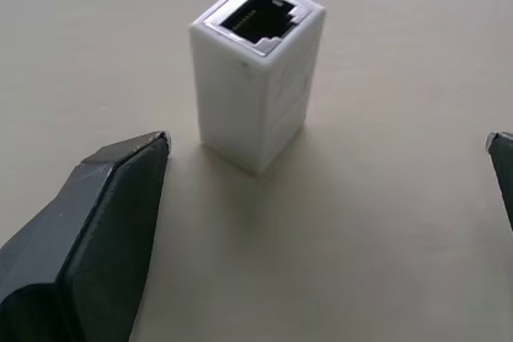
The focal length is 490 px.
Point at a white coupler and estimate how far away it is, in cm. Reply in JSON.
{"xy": [257, 70], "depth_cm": 8.8}
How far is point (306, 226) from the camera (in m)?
0.10
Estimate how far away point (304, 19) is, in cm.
9.4
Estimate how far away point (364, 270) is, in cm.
9.9
